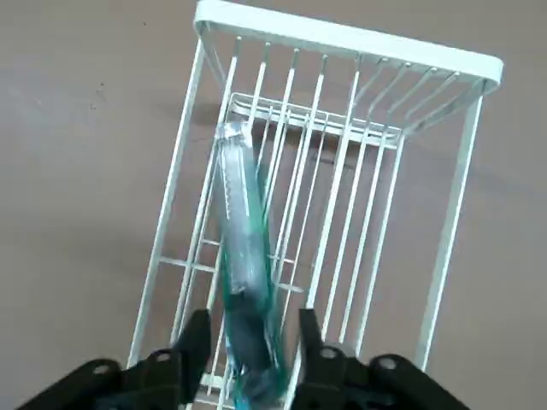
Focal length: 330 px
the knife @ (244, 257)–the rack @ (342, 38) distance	0.131 m
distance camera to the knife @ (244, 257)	0.183 m
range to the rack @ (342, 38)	0.179 m
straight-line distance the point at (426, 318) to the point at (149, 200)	0.287 m
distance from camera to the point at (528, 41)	0.361 m
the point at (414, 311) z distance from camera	0.355 m
